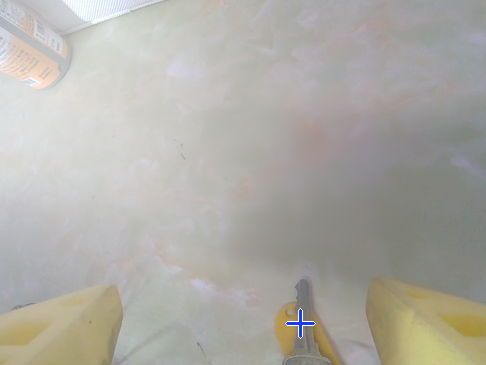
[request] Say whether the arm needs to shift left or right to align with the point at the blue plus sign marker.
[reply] With the gripper as reference, the point at the blue plus sign marker sits to the right.
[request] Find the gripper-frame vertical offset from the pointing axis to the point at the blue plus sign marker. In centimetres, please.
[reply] In the gripper frame, the vertical correction needed to align with the point at the blue plus sign marker is 5.6 cm down.
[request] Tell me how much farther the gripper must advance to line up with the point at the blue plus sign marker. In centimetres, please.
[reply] Depth-wise, along the approach, the point at the blue plus sign marker lies in front of the fingers by 3.7 cm.
